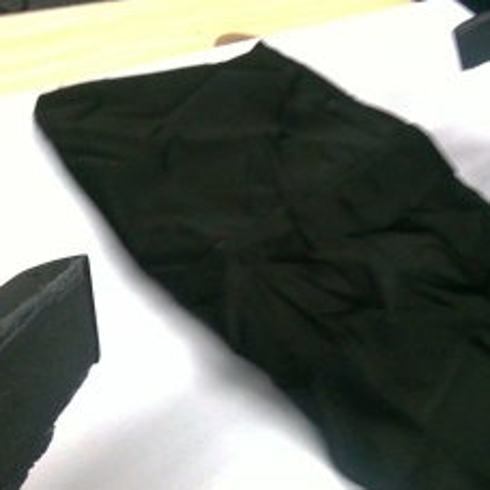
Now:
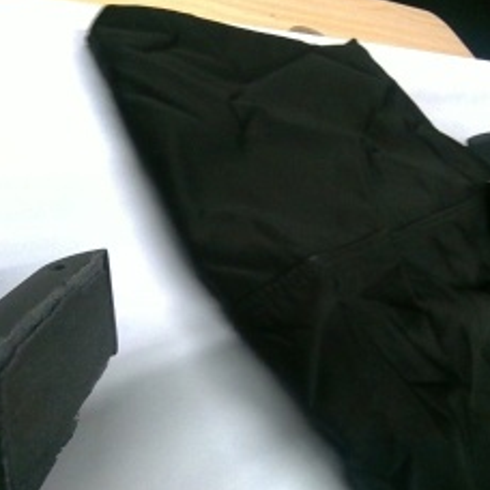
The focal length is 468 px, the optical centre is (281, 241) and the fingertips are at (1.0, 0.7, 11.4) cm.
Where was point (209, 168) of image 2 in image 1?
[140, 197]
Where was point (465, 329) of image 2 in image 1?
[365, 266]
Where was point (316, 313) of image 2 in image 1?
[226, 283]
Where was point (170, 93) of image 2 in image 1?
[102, 147]
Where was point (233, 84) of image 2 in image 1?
[154, 122]
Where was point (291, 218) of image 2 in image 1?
[208, 216]
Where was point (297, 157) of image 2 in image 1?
[212, 166]
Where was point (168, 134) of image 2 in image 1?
[105, 180]
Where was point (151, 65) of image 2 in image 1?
[82, 130]
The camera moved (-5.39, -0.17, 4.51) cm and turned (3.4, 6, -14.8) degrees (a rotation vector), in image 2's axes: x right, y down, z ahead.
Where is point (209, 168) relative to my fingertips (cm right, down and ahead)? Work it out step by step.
In image 1: (140, 197)
Lens distortion: small
With the camera's turn undone = (140, 197) rotated by (-3.4, -6, 14.8) degrees = (99, 182)
Disparity in x = 99 - 209 = -110 px
Pixels from centre = 99 - 281 = -182 px
Depth = (focal length * move right - pixels from centre * move ahead) / disparity = (468 * (-5.39) - (-182) * 4.51) / (-110) = (-2522.52 - (-820.82)) / (-110) = -1701.7 / (-110) = 15.5 cm
Right of the camera = (x - centre x) * depth / focal length = (209 - 281) * 15.5 / 468 = -2.4 cm
Down from the camera = (y - centre y) * depth / focal length = (168 - 241) * 15.5 / 468 = -2.4 cm
From the fingertips = (right, down, depth) - fingertips = (-2.4, -2.4, 15.5) - (1.0, 0.7, 11.4) = (-3.4, -3.1, 4.1) cm
Would closing now pinch that exact spot? no
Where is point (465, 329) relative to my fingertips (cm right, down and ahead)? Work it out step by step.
In image 1: (365, 266)
Lens distortion: small
With the camera's turn undone = (365, 266) rotated by (-3.4, -6, 14.8) degrees = (303, 307)
Disparity in x = 303 - 465 = -162 px
Pixels from centre = 303 - 281 = 22 px
Depth = (focal length * move right - pixels from centre * move ahead) / disparity = (468 * (-5.39) - 22 * 4.51) / (-162) = (-2522.52 - 99.22) / (-162) = -2621.74 / (-162) = 16.2 cm
Right of the camera = (x - centre x) * depth / focal length = (465 - 281) * 16.2 / 468 = 6.4 cm
Down from the camera = (y - centre y) * depth / focal length = (329 - 241) * 16.2 / 468 = 3.0 cm
From the fingertips = (right, down, depth) - fingertips = (6.4, 3.0, 16.2) - (1.0, 0.7, 11.4) = (5.4, 2.3, 4.8) cm
Would closing now pinch that exact spot? no
